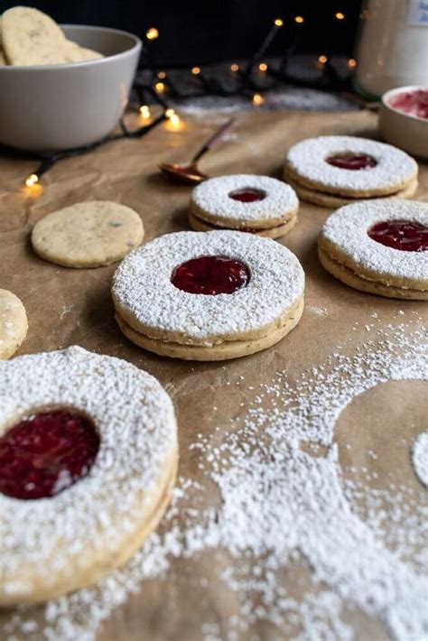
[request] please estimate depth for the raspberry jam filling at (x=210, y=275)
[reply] 32.6 centimetres.
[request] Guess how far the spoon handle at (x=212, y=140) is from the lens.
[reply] Close to 44.1 centimetres.
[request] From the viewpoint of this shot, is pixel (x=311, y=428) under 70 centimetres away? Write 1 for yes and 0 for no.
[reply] 1
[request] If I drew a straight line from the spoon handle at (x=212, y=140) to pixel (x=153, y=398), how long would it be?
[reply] Looks like 20.5 centimetres.
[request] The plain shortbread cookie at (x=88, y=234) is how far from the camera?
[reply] The plain shortbread cookie at (x=88, y=234) sits about 36.2 centimetres away.
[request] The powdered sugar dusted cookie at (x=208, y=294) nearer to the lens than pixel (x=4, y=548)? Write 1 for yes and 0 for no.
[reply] 0
